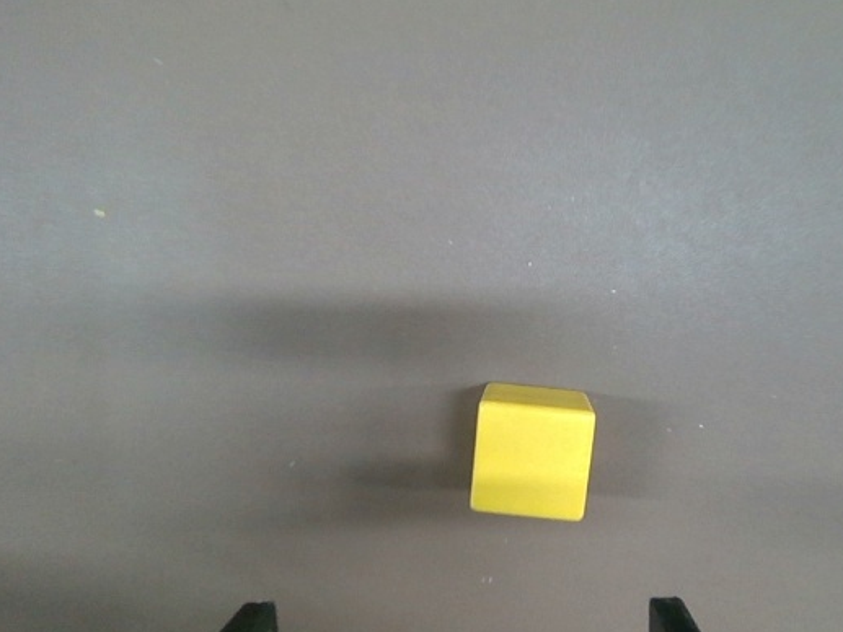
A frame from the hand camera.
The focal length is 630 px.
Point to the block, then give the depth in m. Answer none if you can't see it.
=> (535, 450), 0.271 m
